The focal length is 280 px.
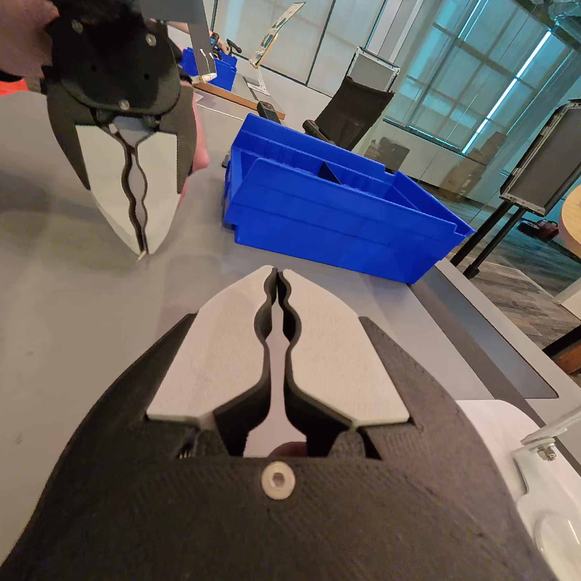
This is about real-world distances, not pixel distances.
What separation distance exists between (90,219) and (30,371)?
164mm

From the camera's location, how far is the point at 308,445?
17.5 centimetres

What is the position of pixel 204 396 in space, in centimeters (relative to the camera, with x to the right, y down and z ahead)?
(-2.2, 2.6, 6.8)

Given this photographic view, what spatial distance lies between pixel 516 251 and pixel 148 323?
5618 millimetres

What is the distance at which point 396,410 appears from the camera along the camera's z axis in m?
0.068

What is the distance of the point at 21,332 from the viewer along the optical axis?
0.159 meters

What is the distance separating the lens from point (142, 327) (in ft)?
0.635

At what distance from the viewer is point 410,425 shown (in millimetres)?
65

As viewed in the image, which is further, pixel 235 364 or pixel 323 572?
pixel 235 364

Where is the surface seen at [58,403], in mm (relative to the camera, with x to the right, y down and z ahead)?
(-124, 60, 142)

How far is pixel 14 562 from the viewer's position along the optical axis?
1.66 inches

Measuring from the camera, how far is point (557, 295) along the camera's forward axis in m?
3.266

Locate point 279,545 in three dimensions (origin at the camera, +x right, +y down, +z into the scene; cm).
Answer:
(-0.2, 3.9, 4.3)

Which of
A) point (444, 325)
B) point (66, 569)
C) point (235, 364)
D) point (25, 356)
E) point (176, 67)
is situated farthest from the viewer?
point (444, 325)

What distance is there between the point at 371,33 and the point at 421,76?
1.047m

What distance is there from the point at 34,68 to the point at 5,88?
8.370 feet

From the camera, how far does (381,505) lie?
49mm

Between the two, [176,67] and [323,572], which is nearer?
[323,572]

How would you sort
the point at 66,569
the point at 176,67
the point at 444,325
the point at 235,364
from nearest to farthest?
the point at 66,569
the point at 235,364
the point at 176,67
the point at 444,325

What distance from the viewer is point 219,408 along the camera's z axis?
2.59 inches

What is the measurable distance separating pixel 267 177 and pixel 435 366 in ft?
0.823

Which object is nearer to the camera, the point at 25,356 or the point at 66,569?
the point at 66,569

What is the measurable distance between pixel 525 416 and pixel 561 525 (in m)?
0.101
